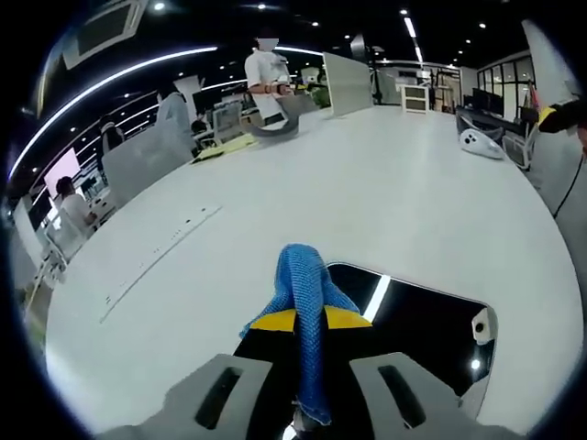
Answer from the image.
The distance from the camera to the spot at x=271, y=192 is 301 mm.
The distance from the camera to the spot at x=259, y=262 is 185 mm.
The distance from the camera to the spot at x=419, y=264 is 147 mm.
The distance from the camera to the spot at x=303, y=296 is 107 mm.
